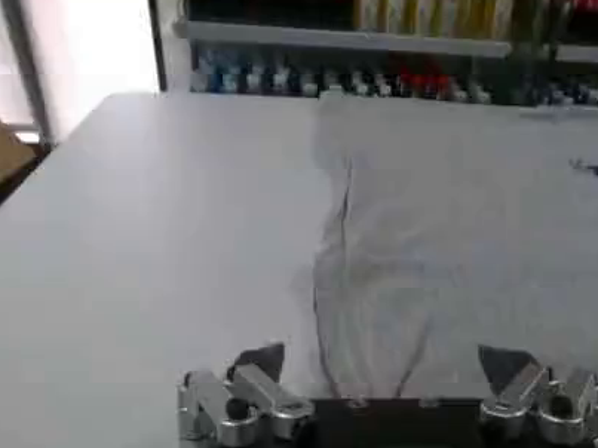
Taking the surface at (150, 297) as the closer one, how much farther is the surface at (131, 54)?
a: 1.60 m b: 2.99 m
a
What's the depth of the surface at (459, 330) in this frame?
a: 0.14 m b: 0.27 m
b
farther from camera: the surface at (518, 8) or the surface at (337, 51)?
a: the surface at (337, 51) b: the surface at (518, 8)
a
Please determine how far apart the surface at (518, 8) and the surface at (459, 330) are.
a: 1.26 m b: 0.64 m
a
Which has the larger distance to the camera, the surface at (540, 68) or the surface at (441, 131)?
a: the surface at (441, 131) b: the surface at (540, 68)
b
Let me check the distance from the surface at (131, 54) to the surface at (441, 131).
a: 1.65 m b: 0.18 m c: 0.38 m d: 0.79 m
a
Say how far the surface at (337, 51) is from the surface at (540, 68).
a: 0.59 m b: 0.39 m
a
